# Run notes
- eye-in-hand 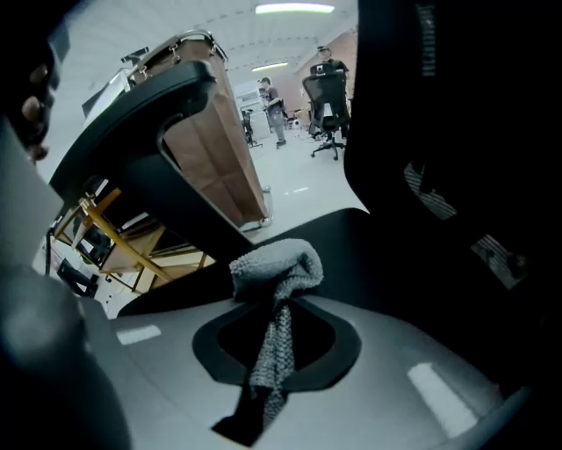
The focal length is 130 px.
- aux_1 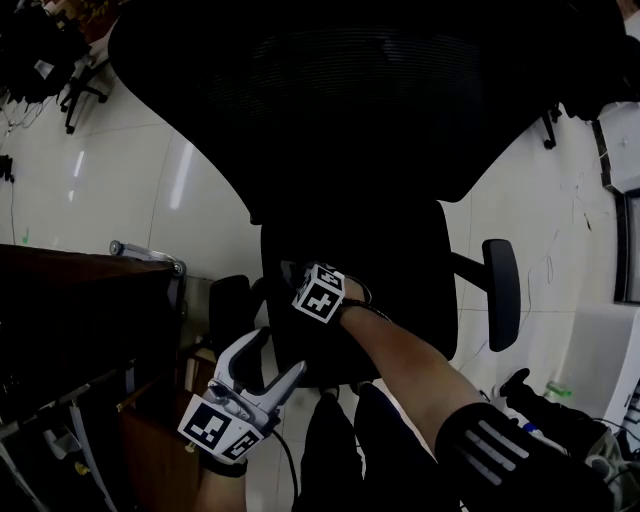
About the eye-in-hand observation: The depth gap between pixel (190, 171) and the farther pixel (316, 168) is 47 inches.
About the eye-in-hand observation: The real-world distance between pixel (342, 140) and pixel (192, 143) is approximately 113 inches.
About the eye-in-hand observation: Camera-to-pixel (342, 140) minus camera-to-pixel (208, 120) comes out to 77 inches.
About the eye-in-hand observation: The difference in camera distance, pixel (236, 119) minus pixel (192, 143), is 4 inches.
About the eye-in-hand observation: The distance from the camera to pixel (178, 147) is 16 inches.
